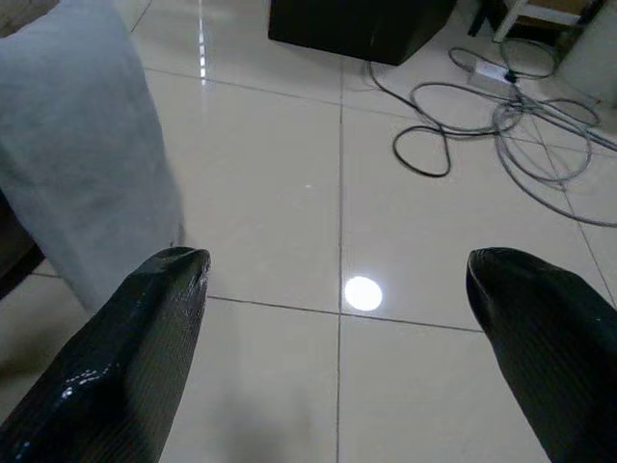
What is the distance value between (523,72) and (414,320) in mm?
961

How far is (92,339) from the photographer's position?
61mm

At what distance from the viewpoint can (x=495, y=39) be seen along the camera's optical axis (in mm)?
1290

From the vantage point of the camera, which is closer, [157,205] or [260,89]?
[157,205]

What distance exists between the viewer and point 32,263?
1.968ft

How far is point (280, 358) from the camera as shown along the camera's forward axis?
1.988 feet

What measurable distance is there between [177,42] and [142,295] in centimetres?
107.9

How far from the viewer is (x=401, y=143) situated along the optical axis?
921mm

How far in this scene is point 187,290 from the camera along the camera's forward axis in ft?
0.281

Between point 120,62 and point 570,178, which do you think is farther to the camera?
point 570,178

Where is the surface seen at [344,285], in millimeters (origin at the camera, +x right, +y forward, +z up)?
(64, 696, -101)

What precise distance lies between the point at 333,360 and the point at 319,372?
0.097 feet

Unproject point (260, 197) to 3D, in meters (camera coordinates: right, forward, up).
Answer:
(-0.093, 0.771, 0.061)

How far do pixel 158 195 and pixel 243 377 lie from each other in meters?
0.290

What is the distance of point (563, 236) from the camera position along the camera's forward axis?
845 mm

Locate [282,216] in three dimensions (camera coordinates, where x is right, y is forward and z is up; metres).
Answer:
(-0.048, 0.754, 0.023)

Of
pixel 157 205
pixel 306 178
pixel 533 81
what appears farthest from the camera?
pixel 533 81

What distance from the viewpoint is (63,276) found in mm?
446

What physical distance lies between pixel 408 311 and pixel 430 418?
0.171 meters

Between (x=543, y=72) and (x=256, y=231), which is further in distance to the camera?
(x=543, y=72)

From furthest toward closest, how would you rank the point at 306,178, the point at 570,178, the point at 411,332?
the point at 570,178
the point at 306,178
the point at 411,332

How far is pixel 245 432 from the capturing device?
541 mm

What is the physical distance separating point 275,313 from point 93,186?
1.142ft
